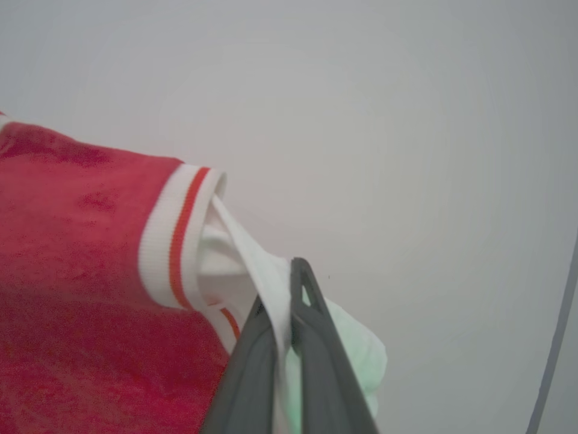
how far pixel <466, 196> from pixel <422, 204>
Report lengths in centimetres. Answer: 3.6 cm
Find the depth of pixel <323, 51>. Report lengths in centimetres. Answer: 20.1 cm
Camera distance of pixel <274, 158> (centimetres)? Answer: 19.6 cm
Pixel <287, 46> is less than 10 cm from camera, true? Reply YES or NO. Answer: NO
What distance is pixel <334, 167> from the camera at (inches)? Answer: 8.0 in
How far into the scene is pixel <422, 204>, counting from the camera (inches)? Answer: 8.4 in
